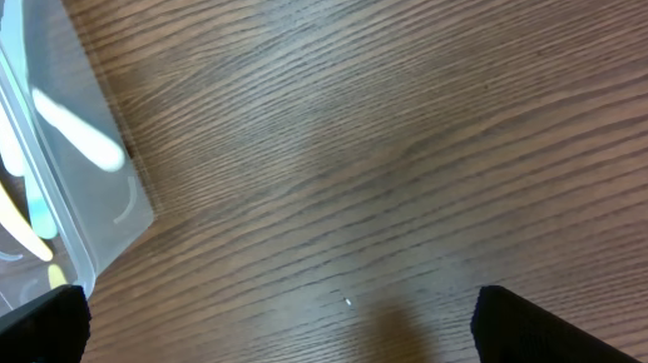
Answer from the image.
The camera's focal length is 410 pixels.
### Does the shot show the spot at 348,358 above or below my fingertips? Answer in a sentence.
The spot at 348,358 appears below the fingertips in the shot.

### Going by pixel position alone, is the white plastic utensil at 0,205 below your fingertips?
No.

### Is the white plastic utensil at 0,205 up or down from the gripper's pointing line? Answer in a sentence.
Shift down.

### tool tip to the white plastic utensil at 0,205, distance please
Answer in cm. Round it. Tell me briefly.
About 29 cm straight-line.

